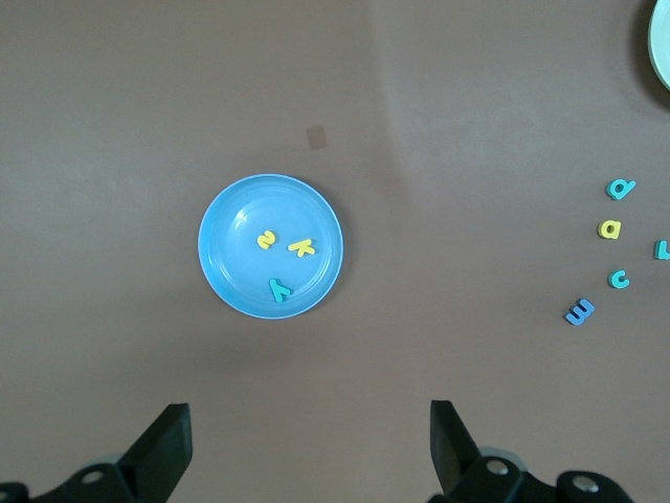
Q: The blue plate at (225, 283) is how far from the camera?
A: Approx. 57.0 cm
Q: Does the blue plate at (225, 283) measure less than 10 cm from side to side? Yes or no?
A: No
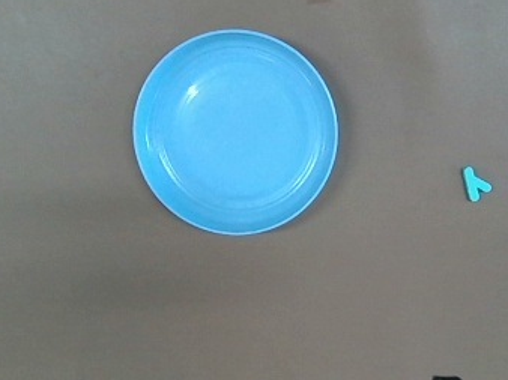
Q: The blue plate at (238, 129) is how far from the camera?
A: Approx. 57.8 cm
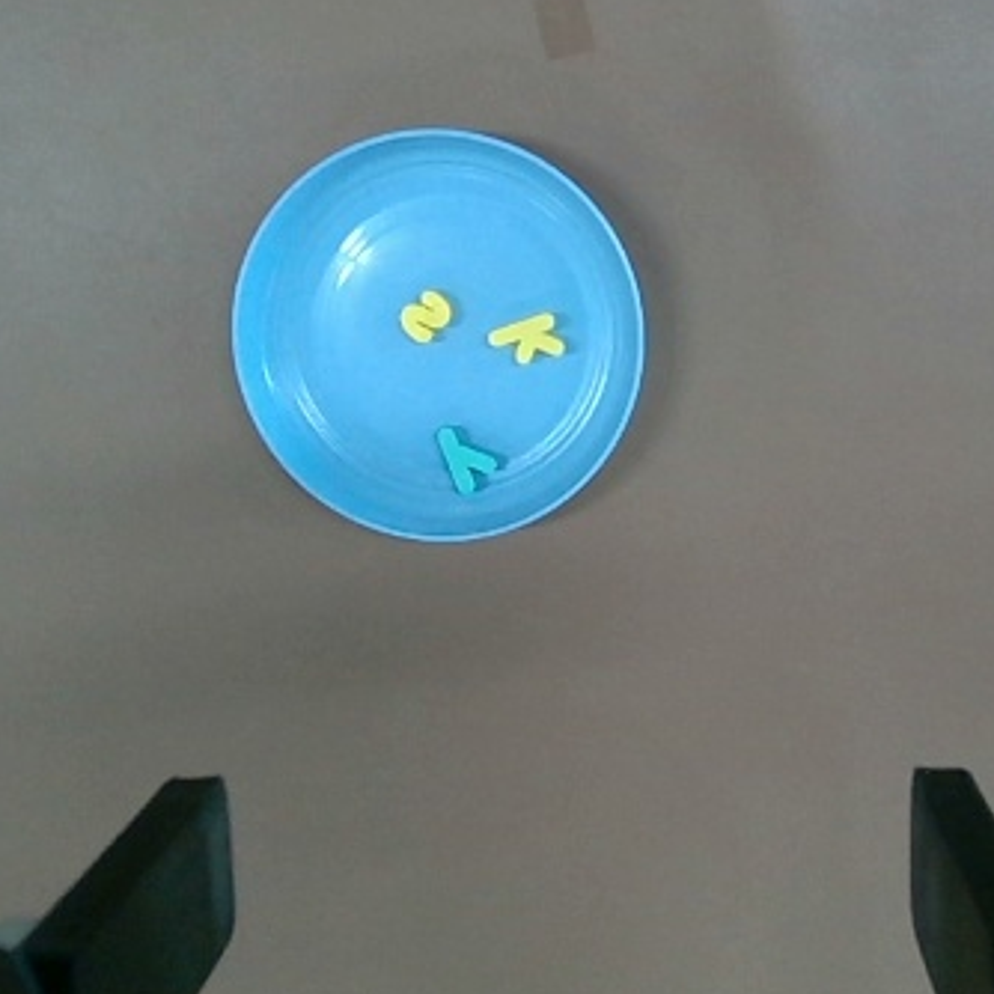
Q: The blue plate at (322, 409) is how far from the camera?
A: Approx. 57.2 cm
